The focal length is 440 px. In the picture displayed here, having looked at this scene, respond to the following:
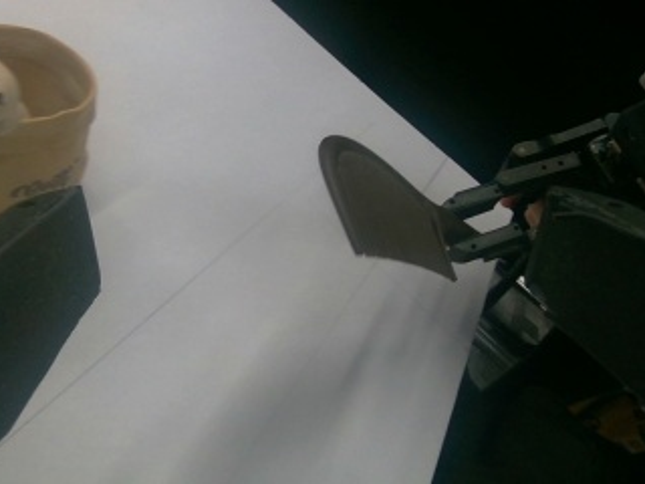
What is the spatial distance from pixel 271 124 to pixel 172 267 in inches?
7.65

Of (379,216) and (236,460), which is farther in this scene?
(236,460)

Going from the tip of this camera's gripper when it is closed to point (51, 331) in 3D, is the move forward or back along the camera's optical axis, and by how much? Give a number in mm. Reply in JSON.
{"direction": "back", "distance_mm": 37}

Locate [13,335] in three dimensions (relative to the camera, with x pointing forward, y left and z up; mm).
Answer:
(61, 46, -14)

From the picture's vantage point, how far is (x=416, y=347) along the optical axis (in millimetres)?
350

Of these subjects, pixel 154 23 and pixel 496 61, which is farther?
pixel 496 61

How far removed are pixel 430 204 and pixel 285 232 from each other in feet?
0.455

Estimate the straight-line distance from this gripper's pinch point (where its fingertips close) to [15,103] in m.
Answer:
0.146

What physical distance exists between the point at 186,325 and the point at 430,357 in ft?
0.642

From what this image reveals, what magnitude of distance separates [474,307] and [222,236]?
9.81 inches

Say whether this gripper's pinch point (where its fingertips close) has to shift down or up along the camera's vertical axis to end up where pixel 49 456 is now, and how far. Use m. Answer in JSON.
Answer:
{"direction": "down", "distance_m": 0.101}

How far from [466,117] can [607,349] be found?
33.39 inches

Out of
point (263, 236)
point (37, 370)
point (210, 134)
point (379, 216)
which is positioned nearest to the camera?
point (37, 370)

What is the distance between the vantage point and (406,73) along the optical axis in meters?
0.809

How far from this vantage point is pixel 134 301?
246mm

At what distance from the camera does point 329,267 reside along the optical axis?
34.7 cm

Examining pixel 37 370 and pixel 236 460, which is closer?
pixel 37 370

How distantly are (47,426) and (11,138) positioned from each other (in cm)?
13.3

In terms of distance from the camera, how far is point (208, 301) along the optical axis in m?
0.272

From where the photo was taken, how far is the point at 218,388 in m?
0.245

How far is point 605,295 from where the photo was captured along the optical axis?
7.6 centimetres

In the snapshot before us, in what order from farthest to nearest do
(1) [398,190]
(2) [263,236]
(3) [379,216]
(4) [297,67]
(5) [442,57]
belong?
1. (5) [442,57]
2. (4) [297,67]
3. (2) [263,236]
4. (1) [398,190]
5. (3) [379,216]

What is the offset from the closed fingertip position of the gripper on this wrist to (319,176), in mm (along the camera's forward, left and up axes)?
(296, -1, 55)

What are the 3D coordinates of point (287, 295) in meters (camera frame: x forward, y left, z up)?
(0.309, 0.025, -0.038)

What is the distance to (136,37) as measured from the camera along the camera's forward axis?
1.233ft

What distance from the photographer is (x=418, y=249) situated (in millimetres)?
185

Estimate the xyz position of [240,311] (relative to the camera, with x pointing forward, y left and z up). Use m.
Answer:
(0.281, 0.053, -0.045)
